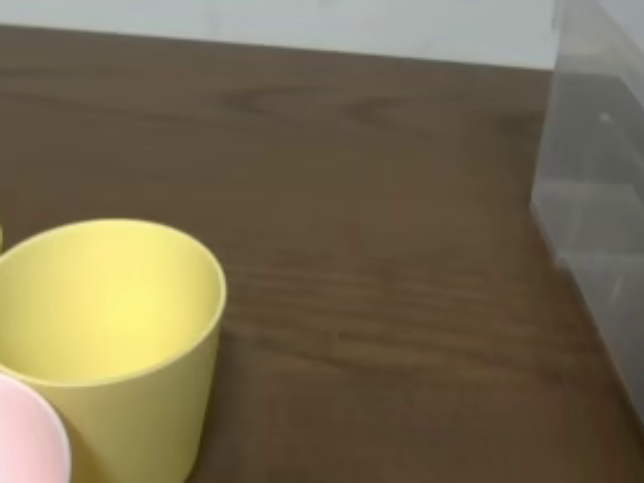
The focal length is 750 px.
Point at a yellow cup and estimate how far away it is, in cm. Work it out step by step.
Position in the image: (100, 300)
Edge pixels: (53, 230), (192, 463)
Span in the image = sqrt((192 - 53)^2 + (463 - 230)^2) = 271 px
True span ≈ 9.5 cm
Depth = focal length * true span / span in the image = 750 * 9.5 / 271 = 26.3 cm
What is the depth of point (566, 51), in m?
0.380
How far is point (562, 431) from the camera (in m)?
0.318
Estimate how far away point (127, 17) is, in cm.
58.8
